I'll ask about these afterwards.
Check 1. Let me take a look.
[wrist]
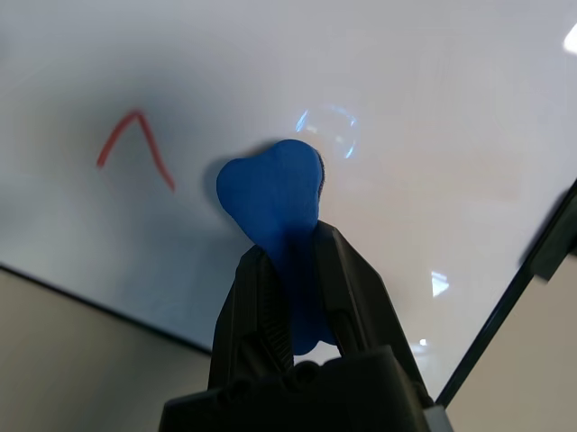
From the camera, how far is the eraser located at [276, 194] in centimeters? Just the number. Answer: 11.6
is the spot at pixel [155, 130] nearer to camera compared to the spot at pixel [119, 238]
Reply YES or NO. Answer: YES
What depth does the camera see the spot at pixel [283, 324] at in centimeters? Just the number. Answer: 10.7
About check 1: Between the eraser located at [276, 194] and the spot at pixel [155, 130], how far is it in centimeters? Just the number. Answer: 6.0
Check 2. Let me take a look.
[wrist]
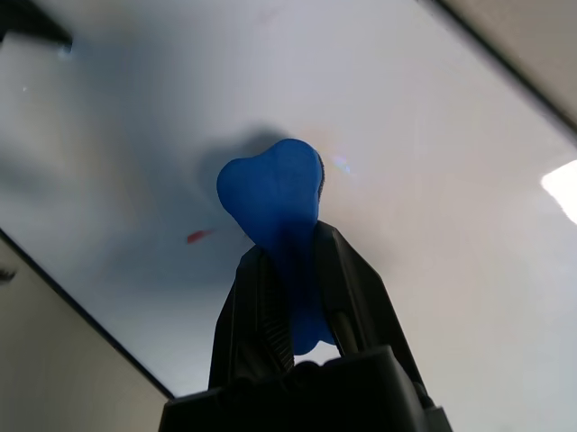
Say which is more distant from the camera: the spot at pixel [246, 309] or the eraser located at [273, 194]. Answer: eraser located at [273, 194]
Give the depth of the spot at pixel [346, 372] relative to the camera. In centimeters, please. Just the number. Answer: 6.3
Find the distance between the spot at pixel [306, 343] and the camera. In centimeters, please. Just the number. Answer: 12.1
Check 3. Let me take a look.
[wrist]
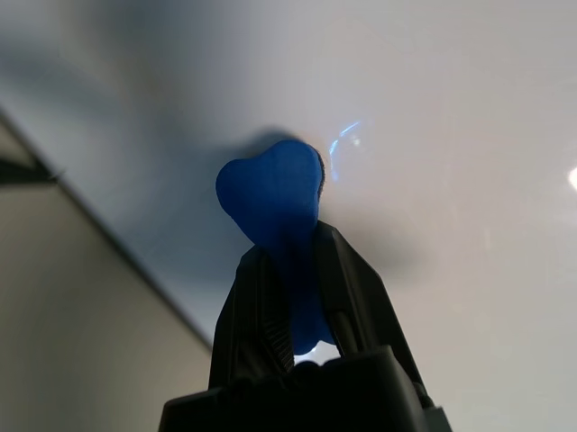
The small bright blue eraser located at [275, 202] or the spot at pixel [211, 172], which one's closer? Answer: small bright blue eraser located at [275, 202]
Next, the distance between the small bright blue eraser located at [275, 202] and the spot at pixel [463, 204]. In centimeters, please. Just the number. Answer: 6.4
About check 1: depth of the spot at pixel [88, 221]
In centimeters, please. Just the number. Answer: 15.8
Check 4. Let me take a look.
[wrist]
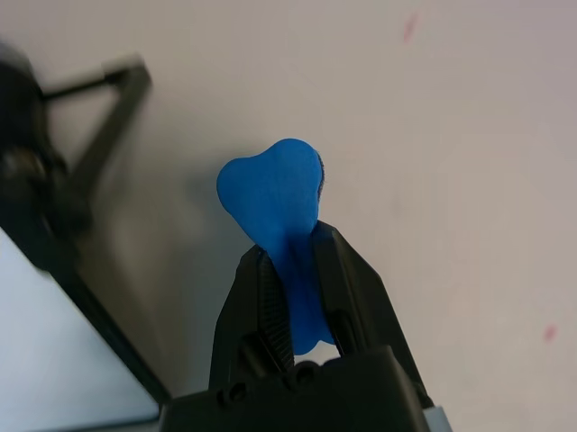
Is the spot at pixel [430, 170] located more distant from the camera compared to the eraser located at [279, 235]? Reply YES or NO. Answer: YES
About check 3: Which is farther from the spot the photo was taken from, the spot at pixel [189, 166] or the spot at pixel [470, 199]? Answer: spot at pixel [189, 166]
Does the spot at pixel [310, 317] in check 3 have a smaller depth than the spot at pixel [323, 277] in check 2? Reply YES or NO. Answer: NO
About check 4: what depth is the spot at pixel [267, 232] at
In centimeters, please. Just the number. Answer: 11.8
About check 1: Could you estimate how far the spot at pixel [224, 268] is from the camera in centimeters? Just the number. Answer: 16.1
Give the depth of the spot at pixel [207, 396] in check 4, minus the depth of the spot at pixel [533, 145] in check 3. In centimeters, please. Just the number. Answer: -3.8
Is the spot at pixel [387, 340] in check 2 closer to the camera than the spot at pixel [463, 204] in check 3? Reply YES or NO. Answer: YES
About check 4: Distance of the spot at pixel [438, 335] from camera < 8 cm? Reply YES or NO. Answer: NO
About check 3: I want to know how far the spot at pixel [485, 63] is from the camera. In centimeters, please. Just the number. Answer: 10.0
